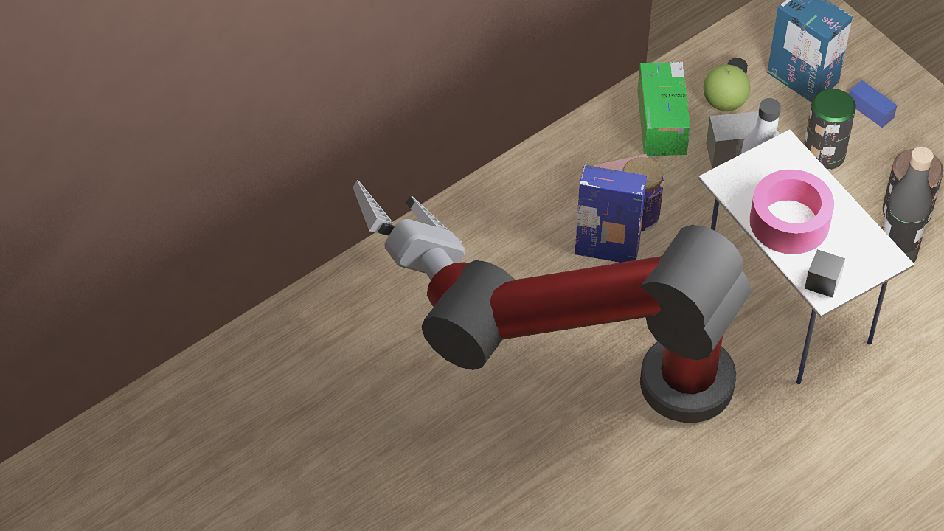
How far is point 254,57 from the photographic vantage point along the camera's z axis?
3.486m

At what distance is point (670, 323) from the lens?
3.002 m

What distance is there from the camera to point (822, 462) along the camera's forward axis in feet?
10.235

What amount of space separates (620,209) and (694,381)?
10.99 inches

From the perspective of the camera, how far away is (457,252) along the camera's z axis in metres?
3.175

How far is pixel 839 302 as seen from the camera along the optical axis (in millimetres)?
3018

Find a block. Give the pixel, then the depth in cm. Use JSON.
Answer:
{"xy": [873, 104], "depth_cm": 346.2}

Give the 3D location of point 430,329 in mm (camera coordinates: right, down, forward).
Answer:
(-57, 87, 3046)

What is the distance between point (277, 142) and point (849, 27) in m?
0.945

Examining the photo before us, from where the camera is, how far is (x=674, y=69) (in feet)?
11.333

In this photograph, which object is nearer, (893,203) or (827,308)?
(827,308)

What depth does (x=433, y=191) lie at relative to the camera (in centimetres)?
410.3

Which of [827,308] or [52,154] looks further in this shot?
[52,154]

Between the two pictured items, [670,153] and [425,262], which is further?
[670,153]

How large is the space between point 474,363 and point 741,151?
24.39 inches

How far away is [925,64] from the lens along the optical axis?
4.413 meters

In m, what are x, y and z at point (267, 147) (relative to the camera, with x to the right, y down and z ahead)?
(-0.335, -0.194, 3.669)

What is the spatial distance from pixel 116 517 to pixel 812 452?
38.06 inches
